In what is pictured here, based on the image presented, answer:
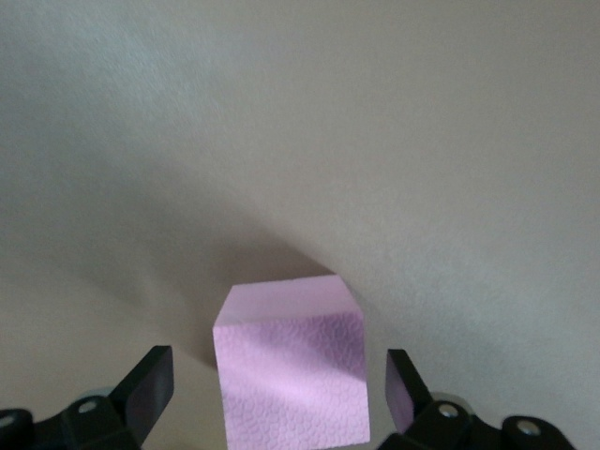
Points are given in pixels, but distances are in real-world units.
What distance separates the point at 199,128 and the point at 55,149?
7.5 cm

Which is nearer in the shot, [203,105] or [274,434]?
[274,434]

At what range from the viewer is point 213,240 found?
0.199 meters

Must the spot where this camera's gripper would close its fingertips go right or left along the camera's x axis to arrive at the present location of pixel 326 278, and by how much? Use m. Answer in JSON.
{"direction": "right", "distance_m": 0.023}

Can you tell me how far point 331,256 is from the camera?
20.5 centimetres

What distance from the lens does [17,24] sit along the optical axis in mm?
180

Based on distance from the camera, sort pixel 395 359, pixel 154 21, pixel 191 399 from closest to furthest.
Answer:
pixel 395 359 < pixel 154 21 < pixel 191 399

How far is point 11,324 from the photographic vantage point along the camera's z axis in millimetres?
199

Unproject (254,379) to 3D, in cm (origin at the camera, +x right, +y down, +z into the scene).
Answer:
(-1.9, 6.0, 14.4)

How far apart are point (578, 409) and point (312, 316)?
0.674ft

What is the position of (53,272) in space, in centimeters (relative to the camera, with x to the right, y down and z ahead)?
(-13.6, 2.4, 19.6)

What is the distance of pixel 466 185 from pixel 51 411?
269mm

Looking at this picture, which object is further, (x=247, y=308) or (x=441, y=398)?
(x=247, y=308)

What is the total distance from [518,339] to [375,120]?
0.158 m

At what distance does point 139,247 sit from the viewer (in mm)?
197

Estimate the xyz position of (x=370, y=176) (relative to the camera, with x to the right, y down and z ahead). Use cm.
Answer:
(3.7, -2.9, 20.0)

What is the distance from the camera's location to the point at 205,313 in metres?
0.205

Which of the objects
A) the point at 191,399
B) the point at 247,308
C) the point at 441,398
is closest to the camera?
the point at 441,398

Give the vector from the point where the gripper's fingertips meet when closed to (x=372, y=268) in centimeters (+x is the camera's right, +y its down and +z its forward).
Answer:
(5.0, -4.0, 4.3)

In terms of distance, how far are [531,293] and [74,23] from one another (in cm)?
29.1

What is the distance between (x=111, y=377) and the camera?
206mm

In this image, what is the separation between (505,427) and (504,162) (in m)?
0.153

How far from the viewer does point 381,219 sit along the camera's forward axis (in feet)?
0.669

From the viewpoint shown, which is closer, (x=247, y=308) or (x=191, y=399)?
(x=247, y=308)

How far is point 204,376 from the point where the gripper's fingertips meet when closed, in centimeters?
6.9

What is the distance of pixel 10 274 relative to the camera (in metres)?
0.195

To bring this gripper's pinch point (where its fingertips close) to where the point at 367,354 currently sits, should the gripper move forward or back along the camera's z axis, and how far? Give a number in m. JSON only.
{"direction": "forward", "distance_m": 0.050}
